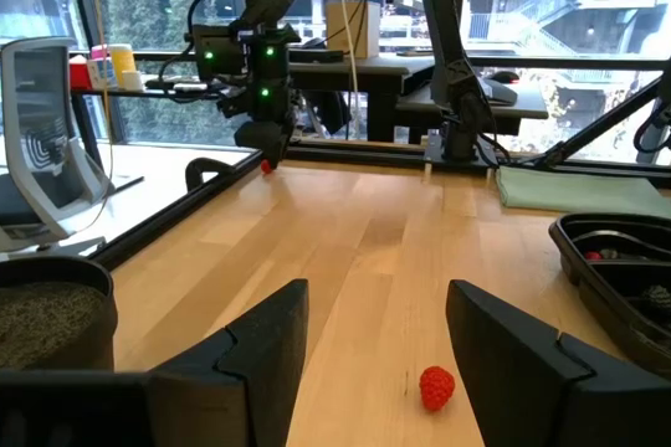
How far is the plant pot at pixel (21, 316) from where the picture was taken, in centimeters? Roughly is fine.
roughly 23 cm

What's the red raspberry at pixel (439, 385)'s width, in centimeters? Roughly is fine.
roughly 2 cm

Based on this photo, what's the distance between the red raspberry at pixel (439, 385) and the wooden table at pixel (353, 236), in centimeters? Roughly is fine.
roughly 27 cm

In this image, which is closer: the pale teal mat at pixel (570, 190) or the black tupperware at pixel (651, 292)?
the black tupperware

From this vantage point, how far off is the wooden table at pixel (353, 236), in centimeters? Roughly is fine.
roughly 53 cm

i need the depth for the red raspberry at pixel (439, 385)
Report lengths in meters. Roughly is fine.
roughly 0.28 m

